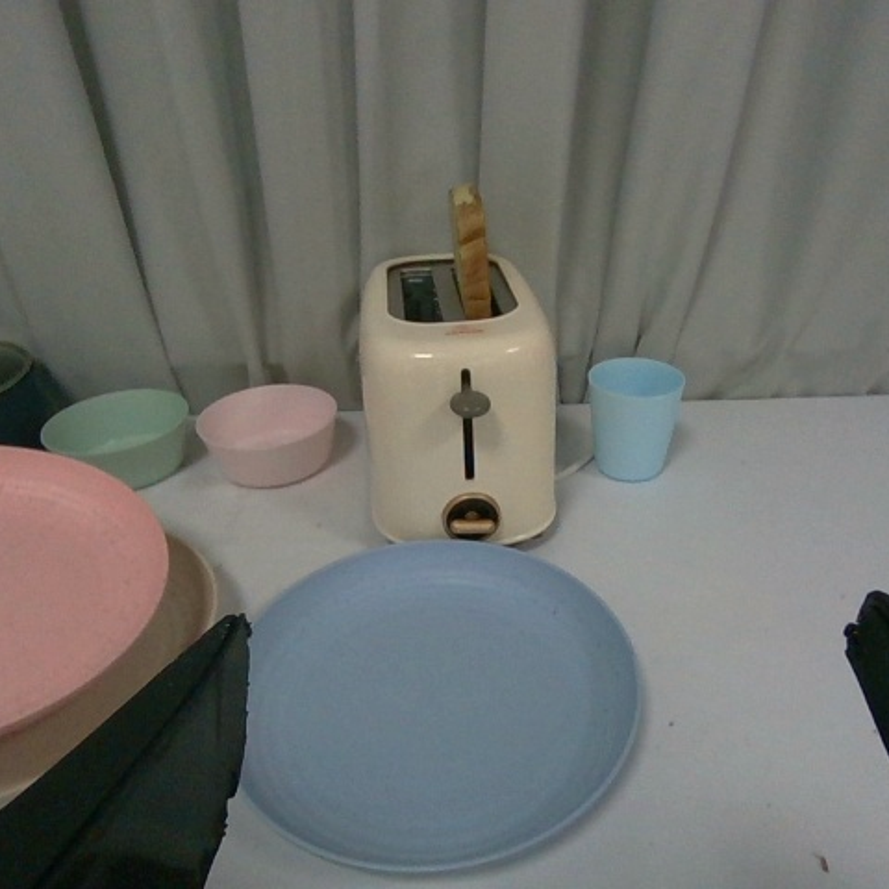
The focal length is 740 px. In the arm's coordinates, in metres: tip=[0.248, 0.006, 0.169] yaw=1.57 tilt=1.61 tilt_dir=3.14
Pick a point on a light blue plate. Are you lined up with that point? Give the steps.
Light blue plate: at (436, 693)
Going straight down, the gripper lands: below the image
Offset right in the image ≈ -0.031 m
Offset up in the image ≈ 0.232 m
Image right, in the arm's axes = (cos(yaw), sin(yaw)) = (cos(1.57), sin(1.57)) = (0.001, 1.000)
Image up, in the arm's axes = (-sin(yaw), cos(yaw)) = (-1.000, 0.001)
Move = offset right × image right + offset up × image up = -0.031 × (0.001, 1.000) + 0.232 × (-1.000, 0.001) = (-0.232, -0.031) m
Goal = tip + move = (0.248, 0.006) + (-0.232, -0.031) = (0.016, -0.025) m
Distance to move = √((-0.232)² + (-0.031)²) = 0.234 m
Lined up (within 0.02 m)? 0.234 ≥ 0.02, so no
